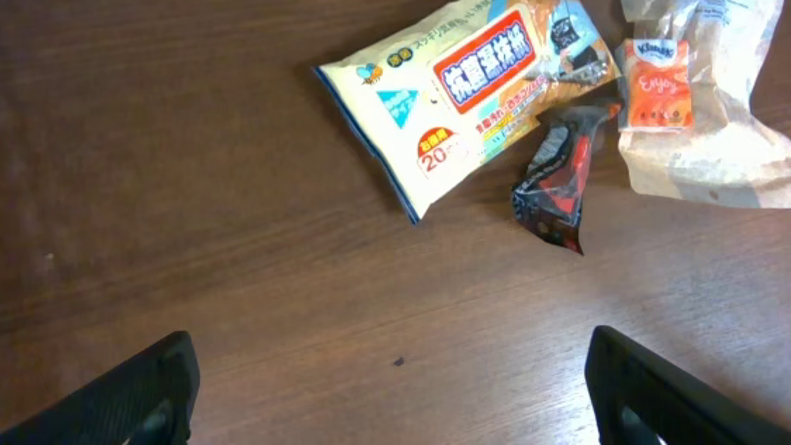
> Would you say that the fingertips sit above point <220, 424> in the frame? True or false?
True
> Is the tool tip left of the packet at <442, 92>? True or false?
True
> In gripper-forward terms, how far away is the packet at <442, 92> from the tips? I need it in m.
0.265
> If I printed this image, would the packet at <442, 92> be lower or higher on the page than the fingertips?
Higher
